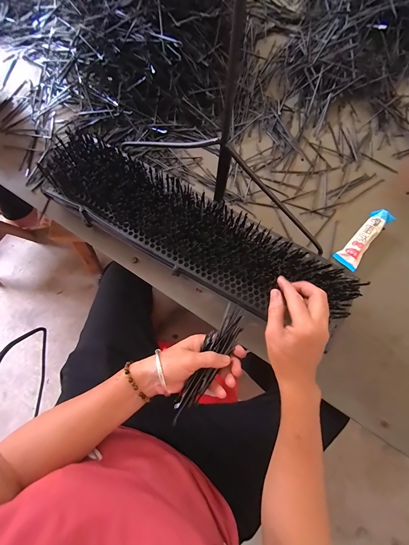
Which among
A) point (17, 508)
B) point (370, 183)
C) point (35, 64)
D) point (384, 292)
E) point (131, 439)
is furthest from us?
point (35, 64)

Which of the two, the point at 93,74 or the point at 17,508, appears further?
the point at 93,74

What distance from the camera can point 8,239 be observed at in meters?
1.10

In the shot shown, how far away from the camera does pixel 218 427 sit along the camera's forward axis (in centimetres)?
54.2

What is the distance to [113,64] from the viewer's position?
55.1 centimetres

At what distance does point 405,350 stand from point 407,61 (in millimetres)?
712

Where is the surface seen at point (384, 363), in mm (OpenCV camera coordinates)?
(338, 170, 477)

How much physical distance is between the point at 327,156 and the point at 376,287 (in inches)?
12.15

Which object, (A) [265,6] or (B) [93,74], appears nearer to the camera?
(B) [93,74]

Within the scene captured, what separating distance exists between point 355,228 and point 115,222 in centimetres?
49.9

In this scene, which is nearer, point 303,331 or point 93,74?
point 303,331

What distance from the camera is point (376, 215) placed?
1.725 ft

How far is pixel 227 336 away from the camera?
0.38 metres

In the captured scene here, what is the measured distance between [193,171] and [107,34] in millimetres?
326

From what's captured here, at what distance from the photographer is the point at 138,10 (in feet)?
1.71

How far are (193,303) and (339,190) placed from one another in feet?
1.34

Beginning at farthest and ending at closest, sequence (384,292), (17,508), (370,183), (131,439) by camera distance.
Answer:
(370,183) → (384,292) → (131,439) → (17,508)

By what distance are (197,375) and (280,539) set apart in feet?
0.67

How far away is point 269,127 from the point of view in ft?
1.95

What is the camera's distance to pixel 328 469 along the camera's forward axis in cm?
92.1

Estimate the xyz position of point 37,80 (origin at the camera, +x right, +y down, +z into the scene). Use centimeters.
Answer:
(-41.7, -47.9, 63.5)

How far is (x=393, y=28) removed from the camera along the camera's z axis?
623 mm

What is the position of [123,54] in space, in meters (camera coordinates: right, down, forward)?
(-0.174, -0.467, 0.545)
